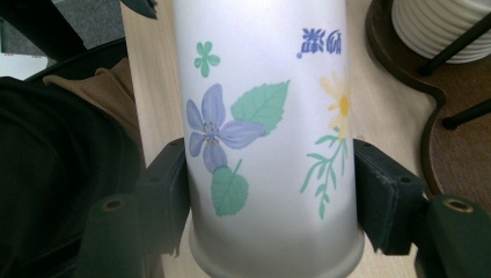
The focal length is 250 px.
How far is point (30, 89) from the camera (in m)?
0.272
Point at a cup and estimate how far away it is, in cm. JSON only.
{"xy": [263, 49], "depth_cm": 5.4}
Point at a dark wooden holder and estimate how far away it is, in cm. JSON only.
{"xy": [455, 148], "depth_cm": 15.2}
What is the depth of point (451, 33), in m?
0.141
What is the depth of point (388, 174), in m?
0.065
